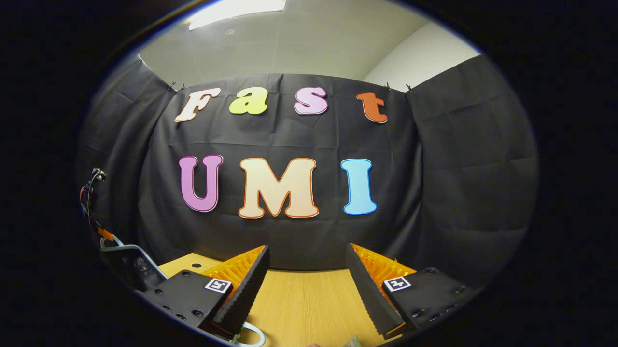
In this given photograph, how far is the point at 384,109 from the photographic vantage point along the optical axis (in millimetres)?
856

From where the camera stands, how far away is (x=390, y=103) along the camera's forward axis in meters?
0.871

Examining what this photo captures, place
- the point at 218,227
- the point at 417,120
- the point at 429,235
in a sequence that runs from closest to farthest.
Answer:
the point at 218,227
the point at 429,235
the point at 417,120

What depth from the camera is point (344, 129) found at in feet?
2.581

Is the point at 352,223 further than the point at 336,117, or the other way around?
the point at 336,117

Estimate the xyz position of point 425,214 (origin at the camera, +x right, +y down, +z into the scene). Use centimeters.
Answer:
(74.6, 27.2, 76.0)

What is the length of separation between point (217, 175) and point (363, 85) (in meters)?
1.120

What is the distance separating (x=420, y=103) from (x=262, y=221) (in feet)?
4.381

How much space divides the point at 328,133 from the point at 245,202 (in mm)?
564

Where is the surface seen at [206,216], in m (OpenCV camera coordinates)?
(-0.491, 0.211, 0.604)

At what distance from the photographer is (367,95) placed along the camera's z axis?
0.849 meters

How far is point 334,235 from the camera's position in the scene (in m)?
0.680

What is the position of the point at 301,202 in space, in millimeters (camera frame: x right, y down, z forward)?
(-35, 127, 689)

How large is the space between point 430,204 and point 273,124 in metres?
1.068

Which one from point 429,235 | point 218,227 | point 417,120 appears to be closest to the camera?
point 218,227

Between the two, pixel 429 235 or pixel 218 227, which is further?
pixel 429 235

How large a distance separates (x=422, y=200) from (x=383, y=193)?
1.186ft

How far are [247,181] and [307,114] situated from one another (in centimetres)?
50.5

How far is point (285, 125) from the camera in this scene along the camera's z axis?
756 millimetres

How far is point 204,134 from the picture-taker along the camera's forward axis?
26.41 inches

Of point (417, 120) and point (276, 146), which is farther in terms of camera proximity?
point (417, 120)

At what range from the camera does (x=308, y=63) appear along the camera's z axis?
1.623 m

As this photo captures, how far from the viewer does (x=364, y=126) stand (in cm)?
80.7
